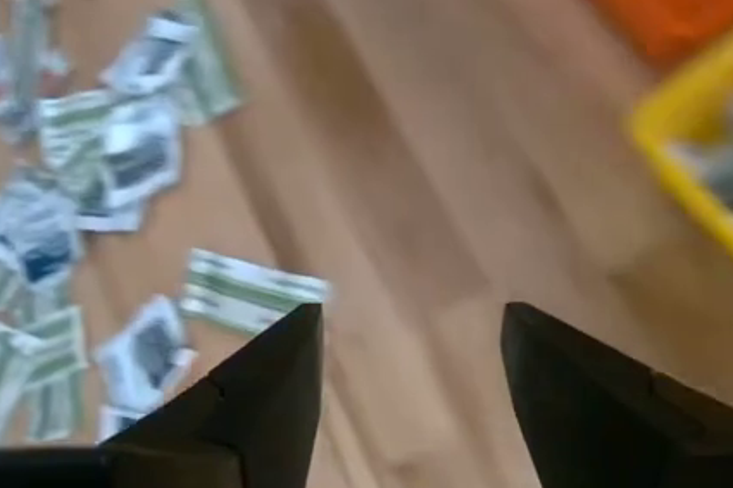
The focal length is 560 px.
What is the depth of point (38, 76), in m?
0.343
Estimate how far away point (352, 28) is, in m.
0.289
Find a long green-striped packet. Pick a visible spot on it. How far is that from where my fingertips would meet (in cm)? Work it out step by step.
Where the fingertips would meet: at (420, 322), depth: about 10.9 cm
Long green-striped packet: at (244, 295), depth: about 28.1 cm
Forward = object depth - fingertip depth = 28.1 - 10.9 = 17.2 cm
Right of the fingertips: about -7.2 cm
Down from the fingertips: about 1.6 cm
Straight-line distance = sqrt(forward^2 + right^2 + down^2) = sqrt(17.2^2 + (-7.2)^2 + 1.6^2) = 18.7 cm
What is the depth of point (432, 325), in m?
0.253
